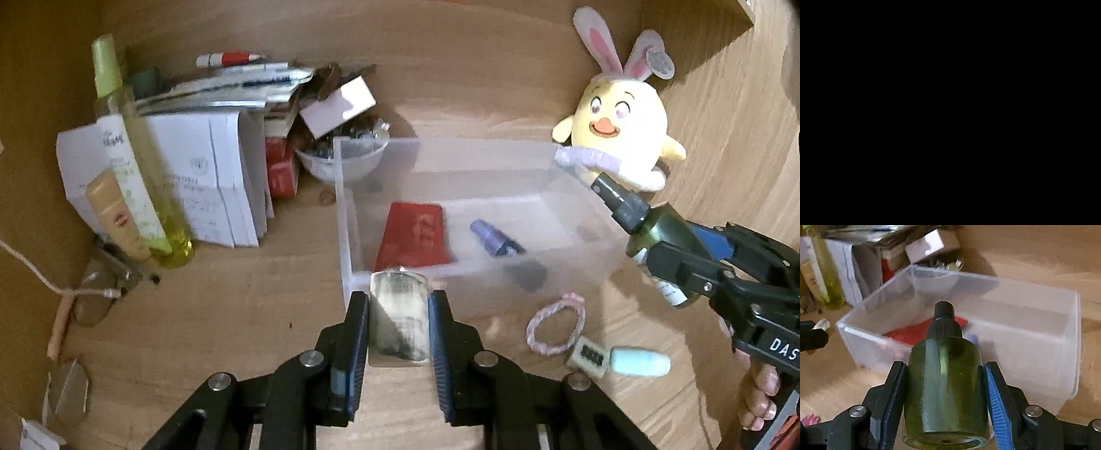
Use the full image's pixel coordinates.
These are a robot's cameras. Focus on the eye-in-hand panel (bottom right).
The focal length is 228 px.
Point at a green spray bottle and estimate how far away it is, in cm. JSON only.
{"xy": [945, 381], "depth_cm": 9.7}
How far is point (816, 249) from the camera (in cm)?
35.7
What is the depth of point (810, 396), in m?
0.254
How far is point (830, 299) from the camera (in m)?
0.414
